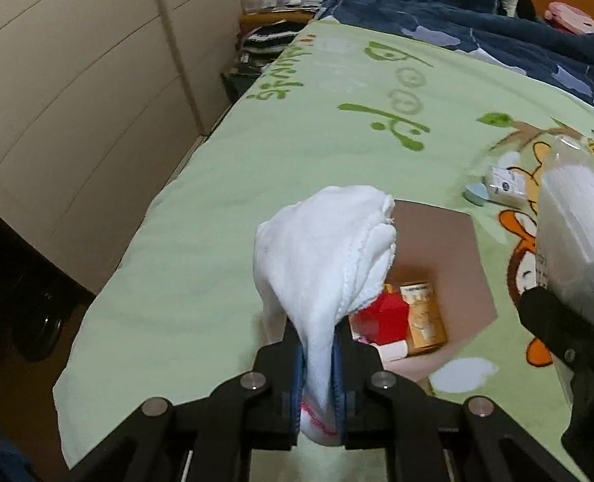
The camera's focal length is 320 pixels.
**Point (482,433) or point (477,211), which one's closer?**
point (482,433)

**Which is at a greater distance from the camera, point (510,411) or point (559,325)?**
point (510,411)

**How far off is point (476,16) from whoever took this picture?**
0.890 m

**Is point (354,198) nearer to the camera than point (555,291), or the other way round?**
point (555,291)

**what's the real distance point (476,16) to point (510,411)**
1.349 m

